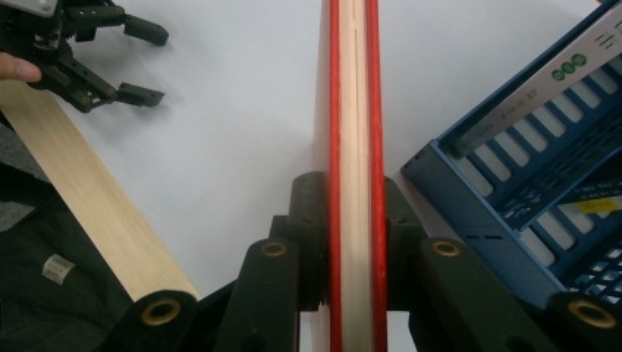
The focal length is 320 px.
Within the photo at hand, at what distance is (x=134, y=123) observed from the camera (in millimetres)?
337

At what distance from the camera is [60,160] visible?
1.167 feet

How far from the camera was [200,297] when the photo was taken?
307mm

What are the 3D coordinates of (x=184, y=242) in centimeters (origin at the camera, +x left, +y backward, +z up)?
(12.4, -31.3, -6.5)

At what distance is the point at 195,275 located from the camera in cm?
30.7

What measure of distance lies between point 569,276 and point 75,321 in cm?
52.3

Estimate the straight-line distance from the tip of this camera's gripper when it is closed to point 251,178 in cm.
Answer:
21.9

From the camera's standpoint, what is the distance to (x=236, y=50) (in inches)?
13.62

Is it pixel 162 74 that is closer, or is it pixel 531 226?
pixel 531 226

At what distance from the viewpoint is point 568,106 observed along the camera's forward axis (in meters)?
0.316

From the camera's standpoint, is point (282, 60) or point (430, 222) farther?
point (282, 60)

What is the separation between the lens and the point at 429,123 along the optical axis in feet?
1.056

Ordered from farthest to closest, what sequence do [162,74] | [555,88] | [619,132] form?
[162,74] > [619,132] > [555,88]

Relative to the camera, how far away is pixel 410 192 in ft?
1.016

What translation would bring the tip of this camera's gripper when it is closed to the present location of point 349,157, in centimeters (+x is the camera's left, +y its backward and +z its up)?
(-0.1, 3.6, 1.1)

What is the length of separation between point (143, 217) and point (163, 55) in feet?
0.588

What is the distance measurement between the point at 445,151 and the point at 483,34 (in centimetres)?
13.9

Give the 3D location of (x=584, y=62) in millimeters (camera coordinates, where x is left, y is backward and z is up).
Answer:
(-134, -155, 56)

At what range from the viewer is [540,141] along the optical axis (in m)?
0.311

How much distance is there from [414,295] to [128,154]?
33.8cm

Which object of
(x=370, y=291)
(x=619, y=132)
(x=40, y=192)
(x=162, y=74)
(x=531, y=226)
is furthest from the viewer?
(x=40, y=192)

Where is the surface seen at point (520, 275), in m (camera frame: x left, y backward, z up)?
(-0.160, -0.242, -0.075)

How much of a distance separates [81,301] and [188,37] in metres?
0.347

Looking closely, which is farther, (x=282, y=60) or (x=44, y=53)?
(x=282, y=60)

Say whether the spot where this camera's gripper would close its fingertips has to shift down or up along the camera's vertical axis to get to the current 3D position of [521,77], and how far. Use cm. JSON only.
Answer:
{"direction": "up", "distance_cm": 7.9}

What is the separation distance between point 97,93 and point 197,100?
8.9 cm

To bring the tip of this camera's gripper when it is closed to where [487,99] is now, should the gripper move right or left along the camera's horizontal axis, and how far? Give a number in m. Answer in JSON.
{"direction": "right", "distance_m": 0.119}
